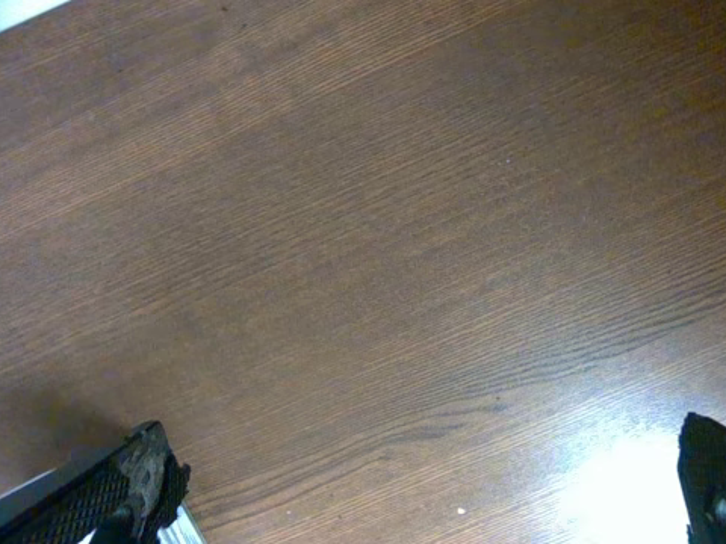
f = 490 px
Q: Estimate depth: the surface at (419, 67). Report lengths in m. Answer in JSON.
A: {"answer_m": 0.369}
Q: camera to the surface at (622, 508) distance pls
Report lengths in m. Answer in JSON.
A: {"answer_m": 0.355}
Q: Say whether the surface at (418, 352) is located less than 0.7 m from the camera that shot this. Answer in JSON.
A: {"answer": true}
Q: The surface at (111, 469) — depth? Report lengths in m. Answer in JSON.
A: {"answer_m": 0.077}
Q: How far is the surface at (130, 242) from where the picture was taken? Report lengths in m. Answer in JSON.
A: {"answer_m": 0.391}
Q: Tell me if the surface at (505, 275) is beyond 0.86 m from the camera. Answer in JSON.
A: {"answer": false}
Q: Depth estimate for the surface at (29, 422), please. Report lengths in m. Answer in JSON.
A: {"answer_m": 0.399}
